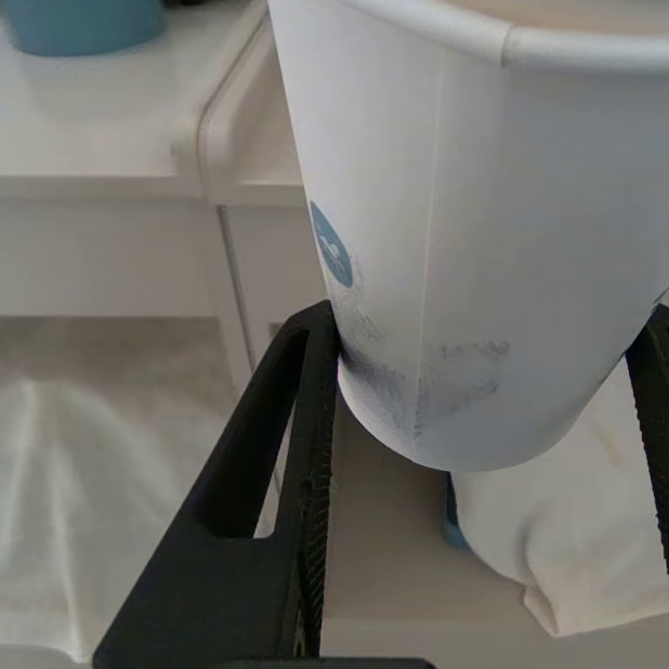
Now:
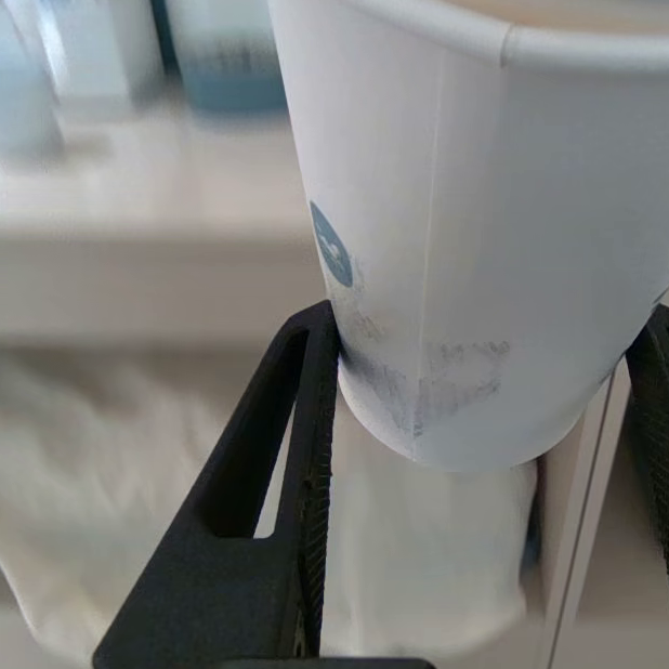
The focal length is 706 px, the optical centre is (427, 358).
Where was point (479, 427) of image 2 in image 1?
moved
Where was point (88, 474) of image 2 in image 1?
out of view
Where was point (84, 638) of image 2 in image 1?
out of view
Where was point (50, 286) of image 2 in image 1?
out of view
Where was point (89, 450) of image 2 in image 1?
out of view
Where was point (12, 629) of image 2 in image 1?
out of view
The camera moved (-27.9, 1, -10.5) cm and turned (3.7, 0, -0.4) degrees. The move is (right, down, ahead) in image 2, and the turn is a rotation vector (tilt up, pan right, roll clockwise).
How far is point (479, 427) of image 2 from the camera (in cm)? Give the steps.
Match in image 1: it moved, so can't triangulate
Depth ~ 10.9 cm
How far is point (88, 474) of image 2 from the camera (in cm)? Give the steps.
Match in image 1: out of view, so can't triangulate
Depth ~ 79.7 cm
